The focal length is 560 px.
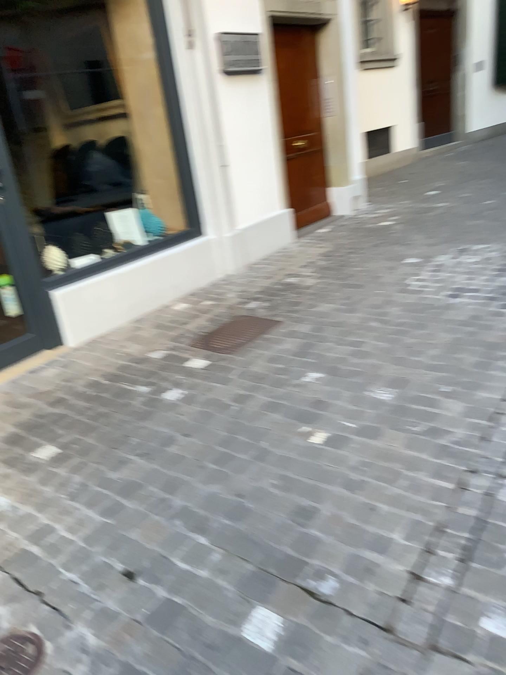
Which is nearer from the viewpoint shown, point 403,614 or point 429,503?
point 403,614

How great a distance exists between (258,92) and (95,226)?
172 centimetres

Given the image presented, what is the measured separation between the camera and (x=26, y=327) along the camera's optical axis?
3.40m

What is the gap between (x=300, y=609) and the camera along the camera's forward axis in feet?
5.06

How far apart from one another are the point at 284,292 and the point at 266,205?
1.23 meters

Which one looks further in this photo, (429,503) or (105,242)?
(105,242)

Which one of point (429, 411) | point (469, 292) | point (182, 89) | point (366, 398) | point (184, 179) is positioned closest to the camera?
point (429, 411)

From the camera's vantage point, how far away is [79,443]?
2.47 meters

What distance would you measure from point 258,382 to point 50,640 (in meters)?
1.52

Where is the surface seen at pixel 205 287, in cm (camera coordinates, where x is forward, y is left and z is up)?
(435, 36, 33)

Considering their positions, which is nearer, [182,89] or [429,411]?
[429,411]

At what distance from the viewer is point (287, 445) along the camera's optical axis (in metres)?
2.28

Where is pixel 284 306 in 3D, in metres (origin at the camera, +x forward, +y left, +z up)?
(3.77, -0.22, 0.16)

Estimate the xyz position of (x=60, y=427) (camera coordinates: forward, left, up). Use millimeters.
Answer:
(2615, 891, -452)

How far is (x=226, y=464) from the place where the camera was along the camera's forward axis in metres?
2.20

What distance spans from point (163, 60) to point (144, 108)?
42 cm

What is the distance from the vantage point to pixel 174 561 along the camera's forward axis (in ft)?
5.75

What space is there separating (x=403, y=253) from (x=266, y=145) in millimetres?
1492

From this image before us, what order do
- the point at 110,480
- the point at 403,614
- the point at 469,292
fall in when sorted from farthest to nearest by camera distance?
the point at 469,292 → the point at 110,480 → the point at 403,614

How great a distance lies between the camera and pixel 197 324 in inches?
144

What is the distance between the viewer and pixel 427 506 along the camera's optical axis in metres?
1.84

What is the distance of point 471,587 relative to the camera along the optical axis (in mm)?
1524

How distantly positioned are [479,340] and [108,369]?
2.01 m
